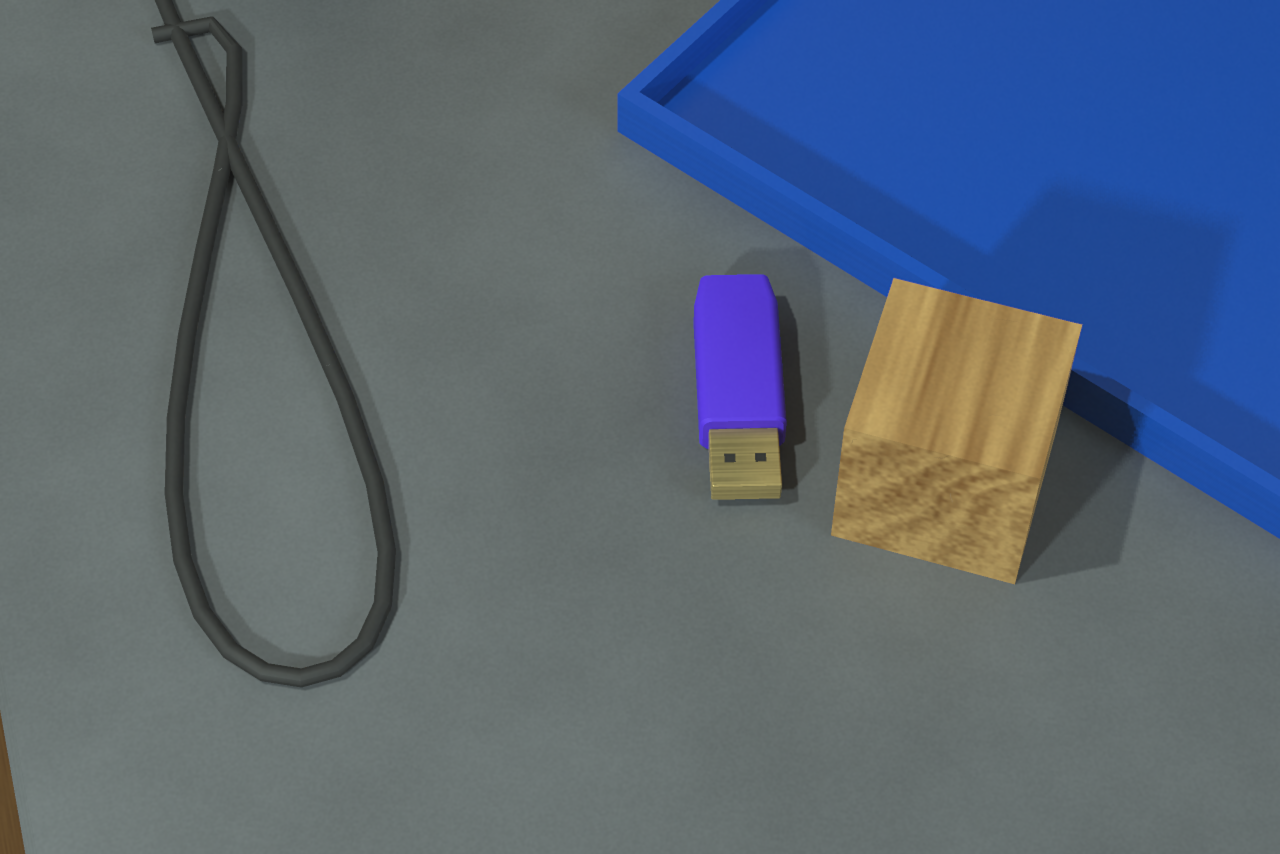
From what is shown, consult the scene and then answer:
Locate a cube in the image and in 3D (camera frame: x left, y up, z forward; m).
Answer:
(952, 429), at (-0.050, 0.000, 0.401)

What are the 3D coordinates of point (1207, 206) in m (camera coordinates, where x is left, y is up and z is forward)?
(-0.106, 0.041, 0.466)

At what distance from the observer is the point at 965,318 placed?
0.414 metres

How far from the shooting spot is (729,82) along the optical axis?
1.586ft

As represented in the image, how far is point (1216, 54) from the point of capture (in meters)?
0.488

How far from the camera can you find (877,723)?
0.407 m

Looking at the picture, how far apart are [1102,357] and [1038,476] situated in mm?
57

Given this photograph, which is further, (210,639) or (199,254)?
(199,254)

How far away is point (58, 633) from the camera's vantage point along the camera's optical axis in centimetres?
41.6

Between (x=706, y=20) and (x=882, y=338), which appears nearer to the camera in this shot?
(x=882, y=338)

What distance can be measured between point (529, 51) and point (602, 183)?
0.037 m

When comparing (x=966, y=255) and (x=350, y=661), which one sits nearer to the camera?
(x=350, y=661)

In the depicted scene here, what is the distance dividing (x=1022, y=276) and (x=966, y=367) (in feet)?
0.177

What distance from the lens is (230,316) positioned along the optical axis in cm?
45.4

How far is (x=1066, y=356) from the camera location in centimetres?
41.0

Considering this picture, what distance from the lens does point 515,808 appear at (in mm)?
398

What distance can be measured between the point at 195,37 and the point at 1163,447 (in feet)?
0.674

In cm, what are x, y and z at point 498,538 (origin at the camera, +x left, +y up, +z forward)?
(2.4, -1.9, 42.7)
